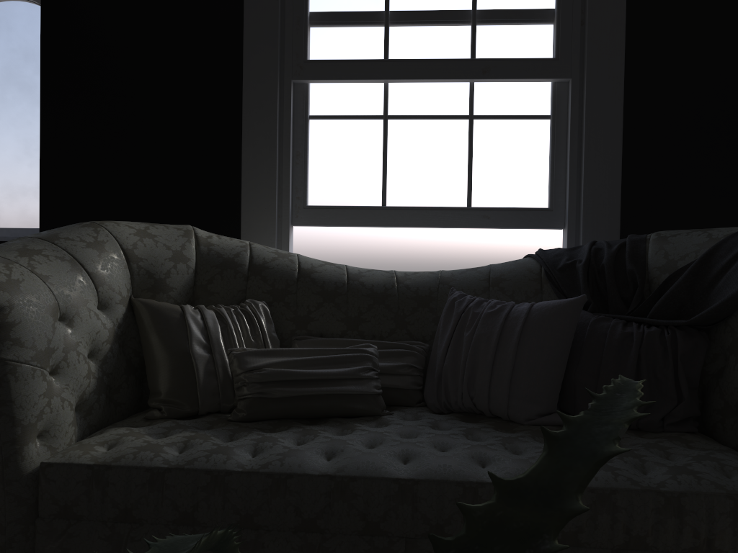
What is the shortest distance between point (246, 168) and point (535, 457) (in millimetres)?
2075

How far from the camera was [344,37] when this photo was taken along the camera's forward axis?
125 inches

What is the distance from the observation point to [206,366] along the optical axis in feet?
7.17

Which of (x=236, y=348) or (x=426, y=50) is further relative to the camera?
(x=426, y=50)

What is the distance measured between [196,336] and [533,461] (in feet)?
3.94

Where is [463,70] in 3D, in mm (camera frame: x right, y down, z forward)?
(462, -1065, 3113)

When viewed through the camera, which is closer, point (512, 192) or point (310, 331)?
point (310, 331)

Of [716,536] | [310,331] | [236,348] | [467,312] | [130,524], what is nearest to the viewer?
[716,536]

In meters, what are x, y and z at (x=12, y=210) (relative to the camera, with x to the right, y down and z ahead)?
(-2.10, -0.46, 3.77)

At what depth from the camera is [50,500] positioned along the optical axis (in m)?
1.71

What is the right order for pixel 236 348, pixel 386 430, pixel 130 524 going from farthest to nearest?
pixel 236 348, pixel 386 430, pixel 130 524

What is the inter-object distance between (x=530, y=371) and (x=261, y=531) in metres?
1.01

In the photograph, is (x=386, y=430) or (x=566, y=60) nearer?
(x=386, y=430)

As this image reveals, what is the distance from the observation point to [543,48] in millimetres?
3108

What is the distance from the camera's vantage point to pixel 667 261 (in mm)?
2327

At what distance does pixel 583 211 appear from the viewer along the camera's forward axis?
10.0 ft

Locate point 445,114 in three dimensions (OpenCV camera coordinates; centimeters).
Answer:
(38, -88, 320)

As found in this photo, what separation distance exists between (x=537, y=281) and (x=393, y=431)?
94 centimetres

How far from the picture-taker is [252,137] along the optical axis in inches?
125

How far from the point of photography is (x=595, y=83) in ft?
9.97

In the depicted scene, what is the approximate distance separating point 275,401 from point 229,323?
0.40m

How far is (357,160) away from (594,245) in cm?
126

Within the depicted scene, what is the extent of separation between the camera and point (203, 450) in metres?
1.77
